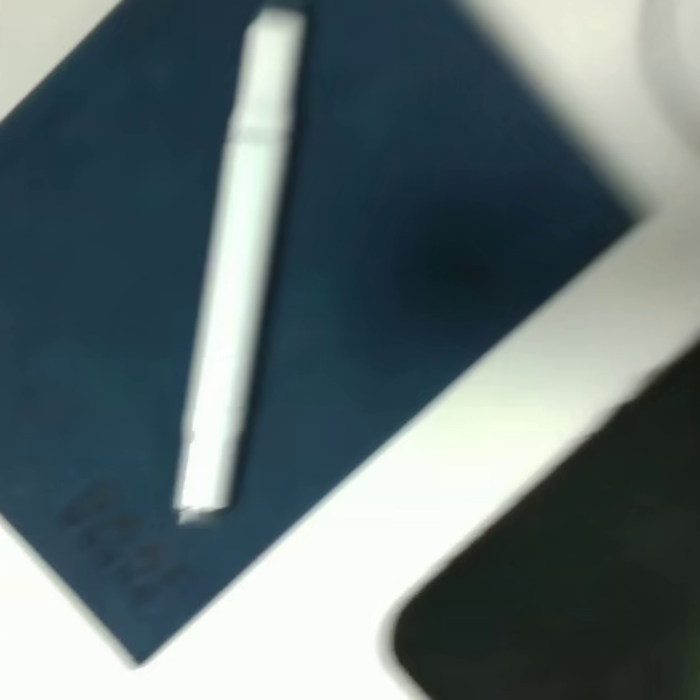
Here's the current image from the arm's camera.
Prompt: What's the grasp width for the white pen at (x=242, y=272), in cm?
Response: roughly 2.0 centimetres

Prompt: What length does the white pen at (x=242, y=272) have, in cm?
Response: Maybe 17.2 centimetres.

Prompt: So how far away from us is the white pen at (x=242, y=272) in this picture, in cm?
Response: Looks like 29.6 centimetres.

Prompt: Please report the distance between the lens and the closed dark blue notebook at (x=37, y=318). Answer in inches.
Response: Close to 12.1 inches.

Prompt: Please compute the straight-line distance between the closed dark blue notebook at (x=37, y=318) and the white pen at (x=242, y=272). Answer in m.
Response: They're about 0.071 metres apart.

